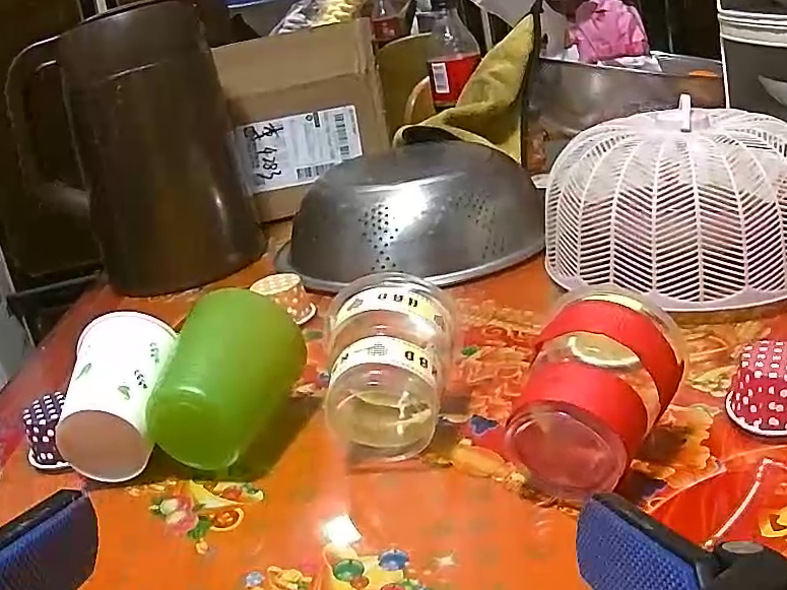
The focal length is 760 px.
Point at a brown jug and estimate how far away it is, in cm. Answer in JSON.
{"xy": [165, 201], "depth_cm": 63.4}
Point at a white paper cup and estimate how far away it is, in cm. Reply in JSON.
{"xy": [125, 348], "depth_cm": 39.7}
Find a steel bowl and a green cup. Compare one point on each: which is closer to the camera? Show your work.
Steel bowl: pixel (441, 210), depth ≈ 56.7 cm
Green cup: pixel (233, 367), depth ≈ 37.2 cm
Depths: 37.2 < 56.7
Answer: green cup
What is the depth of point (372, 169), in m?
0.63
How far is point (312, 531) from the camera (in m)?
0.33
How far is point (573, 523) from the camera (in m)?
0.30
